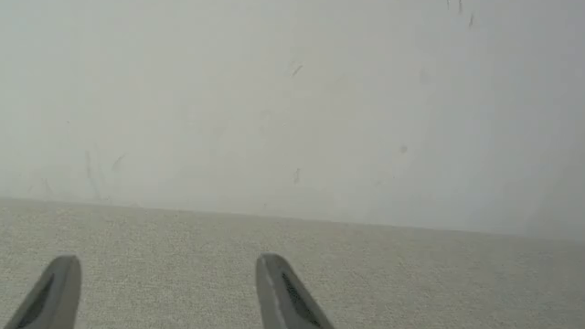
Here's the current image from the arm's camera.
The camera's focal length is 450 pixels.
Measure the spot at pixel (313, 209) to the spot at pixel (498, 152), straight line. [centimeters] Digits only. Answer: 24.3
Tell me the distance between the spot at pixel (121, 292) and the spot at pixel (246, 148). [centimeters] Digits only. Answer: 31.4
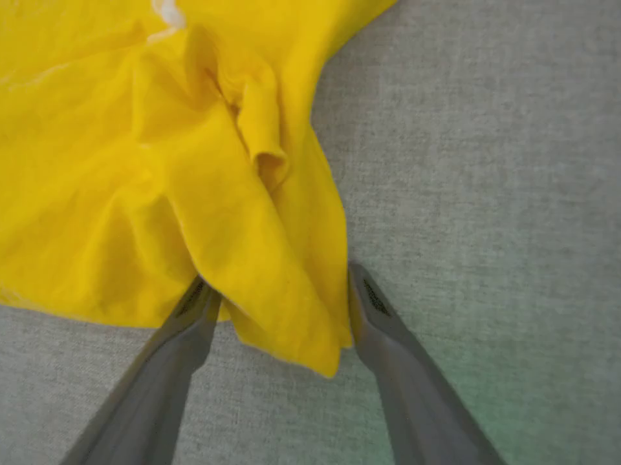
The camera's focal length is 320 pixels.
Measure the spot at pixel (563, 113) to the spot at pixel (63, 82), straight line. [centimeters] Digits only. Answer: 16.4
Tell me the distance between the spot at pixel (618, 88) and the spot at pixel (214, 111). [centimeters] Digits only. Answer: 11.9
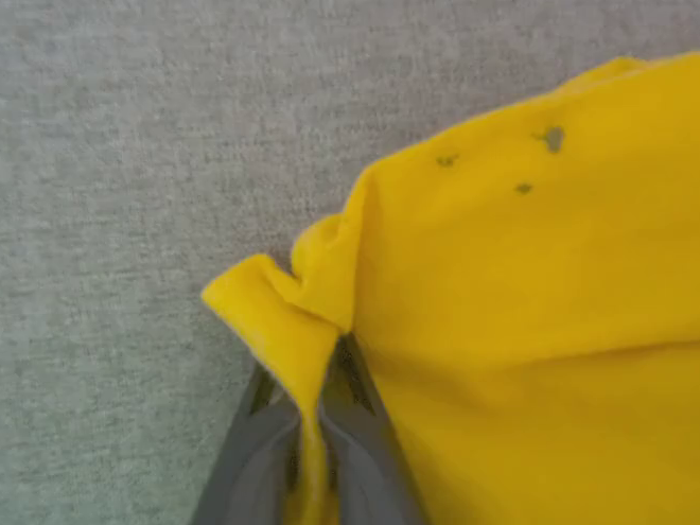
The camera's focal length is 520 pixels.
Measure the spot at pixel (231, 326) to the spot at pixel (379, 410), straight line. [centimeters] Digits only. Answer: 2.7
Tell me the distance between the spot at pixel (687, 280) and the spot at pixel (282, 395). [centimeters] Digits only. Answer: 7.6
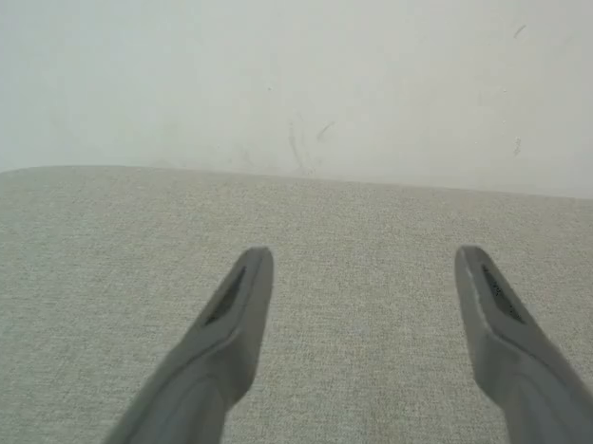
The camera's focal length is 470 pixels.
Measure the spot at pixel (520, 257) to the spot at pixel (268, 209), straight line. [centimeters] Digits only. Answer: 19.1
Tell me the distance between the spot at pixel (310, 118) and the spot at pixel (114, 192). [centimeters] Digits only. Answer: 23.1
